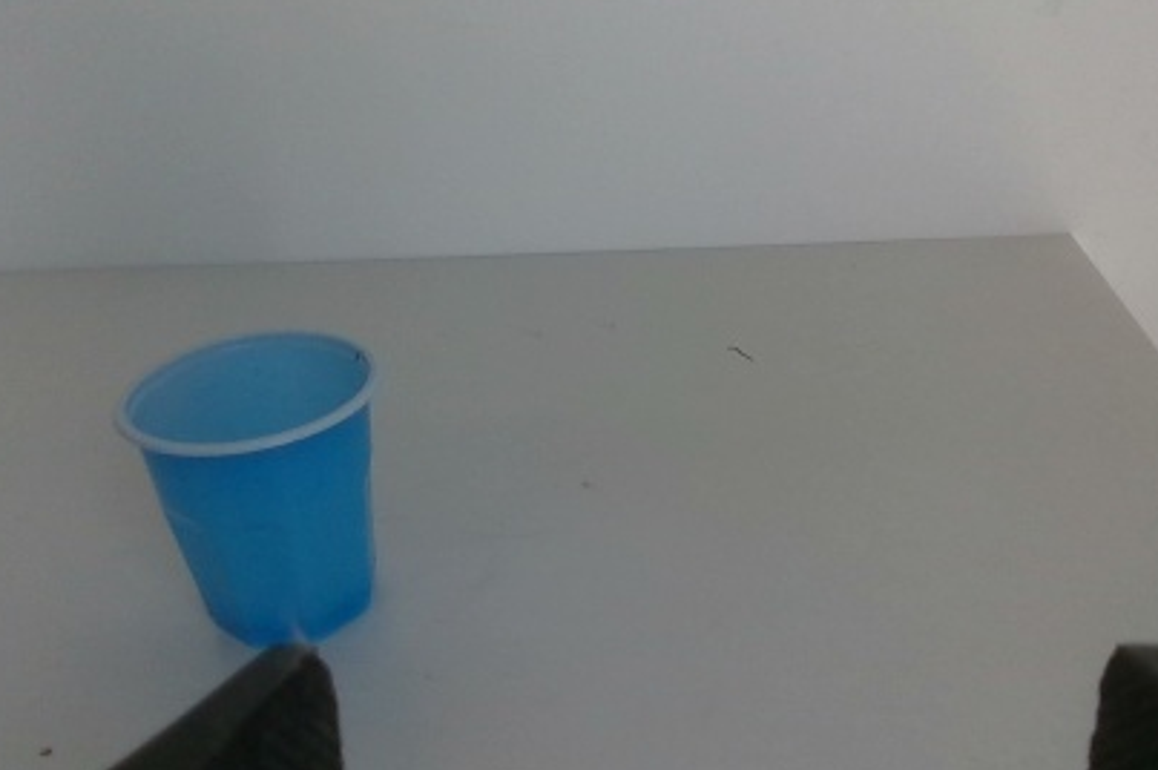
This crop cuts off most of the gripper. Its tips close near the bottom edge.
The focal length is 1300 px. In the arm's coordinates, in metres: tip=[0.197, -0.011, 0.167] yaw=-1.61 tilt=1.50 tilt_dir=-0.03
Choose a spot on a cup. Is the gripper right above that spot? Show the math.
Cup: at (262, 489)
Going straight down, the gripper lands: below the image
Offset right in the image ≈ -0.117 m
Offset up in the image ≈ 0.211 m
Image right, in the arm's axes = (cos(yaw), sin(yaw)) = (cos(-1.61), sin(-1.61)) = (-0.039, -0.999)
Image up, in the arm's axes = (-sin(yaw), cos(yaw)) = (0.999, -0.039)
Move = offset right × image right + offset up × image up = -0.117 × (-0.039, -0.999) + 0.211 × (0.999, -0.039) = (0.215, 0.109) m
Goal = tip + move = (0.197, -0.011) + (0.215, 0.109) = (0.412, 0.098) m
Distance to move = √(0.215² + 0.109²) = 0.241 m
Lined up (within 0.02 m)? 0.241 ≥ 0.02, so no
